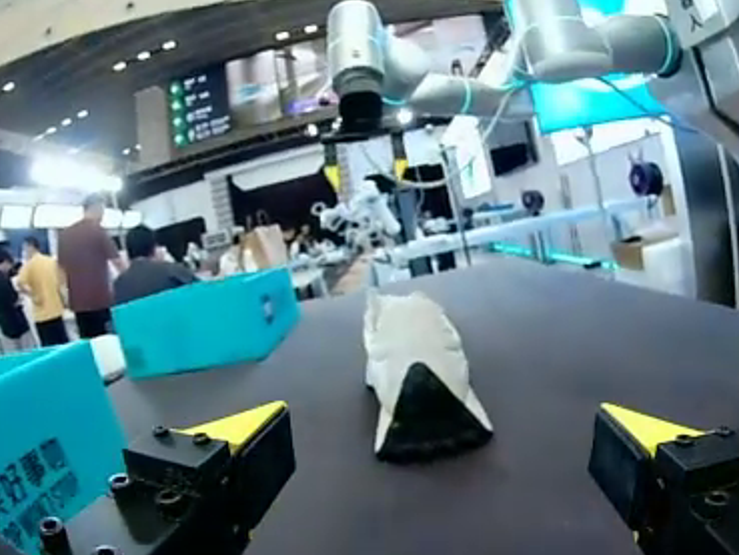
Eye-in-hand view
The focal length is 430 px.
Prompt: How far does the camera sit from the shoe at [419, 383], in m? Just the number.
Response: 0.286

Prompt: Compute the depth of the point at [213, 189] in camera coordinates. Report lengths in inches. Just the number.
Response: 260.5

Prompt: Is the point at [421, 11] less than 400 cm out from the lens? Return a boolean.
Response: false

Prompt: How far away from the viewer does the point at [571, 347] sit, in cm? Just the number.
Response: 44.3

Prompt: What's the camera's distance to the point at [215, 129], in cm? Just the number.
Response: 632.0

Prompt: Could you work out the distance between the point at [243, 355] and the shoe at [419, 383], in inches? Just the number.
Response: 19.8

